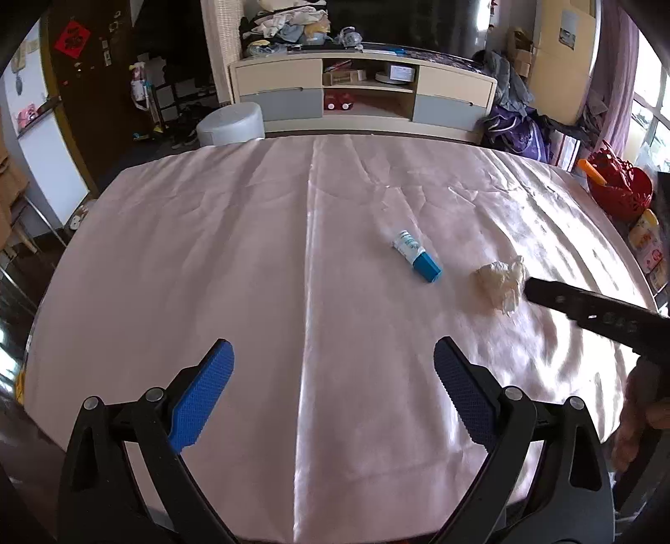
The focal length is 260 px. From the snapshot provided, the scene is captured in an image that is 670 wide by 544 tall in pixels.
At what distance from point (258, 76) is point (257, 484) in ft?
4.957

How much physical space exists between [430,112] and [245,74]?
1.036 m

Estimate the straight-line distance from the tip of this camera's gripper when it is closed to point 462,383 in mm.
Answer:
70

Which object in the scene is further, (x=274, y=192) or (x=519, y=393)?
(x=274, y=192)

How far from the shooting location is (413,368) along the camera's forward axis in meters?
0.177

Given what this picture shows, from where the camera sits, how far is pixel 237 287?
0.219 m

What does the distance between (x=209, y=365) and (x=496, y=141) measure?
5.496 ft

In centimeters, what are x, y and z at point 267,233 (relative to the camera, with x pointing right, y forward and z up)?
(-7.0, 25.8, 3.7)

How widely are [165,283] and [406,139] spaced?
42.5 cm

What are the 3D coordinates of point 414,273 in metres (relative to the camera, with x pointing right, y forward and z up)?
(0.072, 0.230, -0.004)

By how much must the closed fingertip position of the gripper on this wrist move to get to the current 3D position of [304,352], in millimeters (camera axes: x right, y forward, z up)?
(-23, 54, -27)

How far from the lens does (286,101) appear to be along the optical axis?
1.163m

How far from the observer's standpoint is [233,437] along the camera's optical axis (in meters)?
0.143

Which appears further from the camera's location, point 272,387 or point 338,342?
point 338,342

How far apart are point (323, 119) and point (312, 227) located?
1.284m

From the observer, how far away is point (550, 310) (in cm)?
20.0

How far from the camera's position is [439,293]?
0.217 m

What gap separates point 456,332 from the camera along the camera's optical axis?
0.635 feet

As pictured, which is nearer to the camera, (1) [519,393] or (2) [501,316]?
(1) [519,393]

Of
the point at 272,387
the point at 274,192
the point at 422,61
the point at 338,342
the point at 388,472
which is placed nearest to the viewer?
the point at 388,472

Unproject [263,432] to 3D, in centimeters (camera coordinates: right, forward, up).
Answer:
(-5.0, 14.7, -11.2)

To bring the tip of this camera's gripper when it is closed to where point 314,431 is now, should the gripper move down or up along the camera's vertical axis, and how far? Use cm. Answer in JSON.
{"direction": "down", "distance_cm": 7.4}

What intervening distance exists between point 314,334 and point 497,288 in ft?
0.543

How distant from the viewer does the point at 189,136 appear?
4.263ft

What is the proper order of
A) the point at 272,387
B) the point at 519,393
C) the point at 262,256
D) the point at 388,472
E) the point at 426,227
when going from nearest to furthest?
the point at 519,393 → the point at 388,472 → the point at 272,387 → the point at 262,256 → the point at 426,227

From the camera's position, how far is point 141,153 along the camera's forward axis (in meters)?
1.333

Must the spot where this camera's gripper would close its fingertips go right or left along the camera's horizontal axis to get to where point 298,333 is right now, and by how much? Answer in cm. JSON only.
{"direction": "left", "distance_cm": 2.8}
